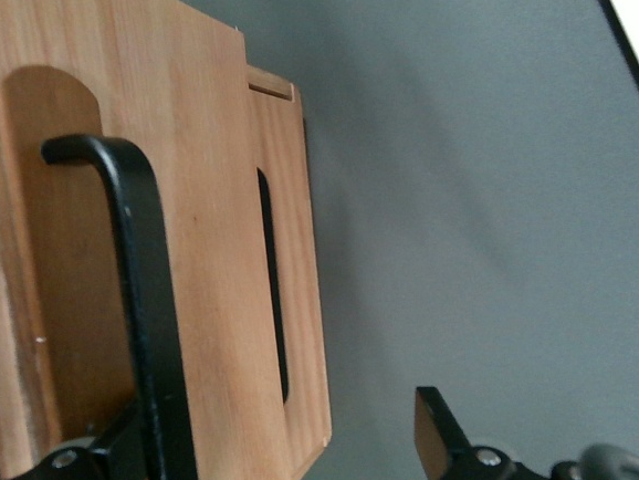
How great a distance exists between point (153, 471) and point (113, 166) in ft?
0.25

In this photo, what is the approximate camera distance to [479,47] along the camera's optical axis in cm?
31.4

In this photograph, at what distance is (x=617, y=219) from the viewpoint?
291 mm

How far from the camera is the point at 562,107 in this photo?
0.973 ft

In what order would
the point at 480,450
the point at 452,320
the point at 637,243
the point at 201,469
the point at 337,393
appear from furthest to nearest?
the point at 337,393
the point at 452,320
the point at 637,243
the point at 201,469
the point at 480,450

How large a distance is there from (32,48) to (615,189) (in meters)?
0.33

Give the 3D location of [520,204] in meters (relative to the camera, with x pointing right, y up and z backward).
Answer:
(0.147, 0.026, -0.315)

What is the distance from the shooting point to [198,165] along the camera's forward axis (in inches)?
7.09

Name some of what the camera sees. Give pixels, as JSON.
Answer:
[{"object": "black wire handle", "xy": [147, 304]}]

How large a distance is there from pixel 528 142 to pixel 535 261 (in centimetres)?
8.7

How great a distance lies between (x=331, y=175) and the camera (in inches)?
14.74

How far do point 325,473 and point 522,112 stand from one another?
1.210ft

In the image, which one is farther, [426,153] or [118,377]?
[426,153]

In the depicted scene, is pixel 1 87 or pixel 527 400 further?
pixel 527 400

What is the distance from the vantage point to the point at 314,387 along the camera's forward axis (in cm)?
36.7

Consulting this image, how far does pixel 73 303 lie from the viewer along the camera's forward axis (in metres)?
0.12

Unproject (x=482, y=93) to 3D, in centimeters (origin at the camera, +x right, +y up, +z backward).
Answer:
(12.0, 10.8, -31.7)

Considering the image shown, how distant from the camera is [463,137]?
1.068 feet
